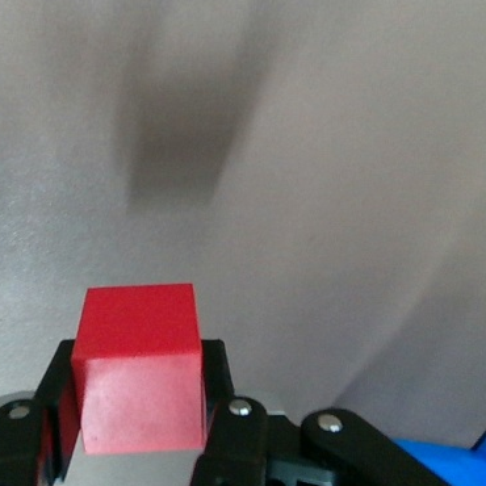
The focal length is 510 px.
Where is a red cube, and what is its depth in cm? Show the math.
Location: (138, 342)
Opposite edges: (133, 287), (142, 451)
Span in pixels = √((142 − 133)² + (451 − 287)²) = 164 px
Actual span ≈ 4.7 cm
Distance = focal length × actual span / span in pixels = 510 × 4.7 / 164 = 14.6 cm
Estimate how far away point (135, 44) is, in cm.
18.9
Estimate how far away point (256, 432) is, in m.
0.106
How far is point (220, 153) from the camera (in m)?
0.210
